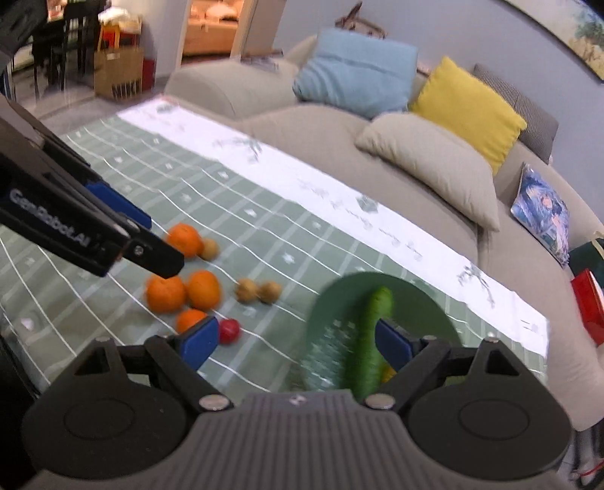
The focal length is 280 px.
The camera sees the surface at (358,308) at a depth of 13.0 inches.
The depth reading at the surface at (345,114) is 35.4 inches.
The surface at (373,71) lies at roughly 34.7 inches from the camera.
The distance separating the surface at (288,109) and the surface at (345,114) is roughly 8.3 inches.
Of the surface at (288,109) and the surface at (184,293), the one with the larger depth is the surface at (288,109).
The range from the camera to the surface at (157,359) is 2.7 inches.
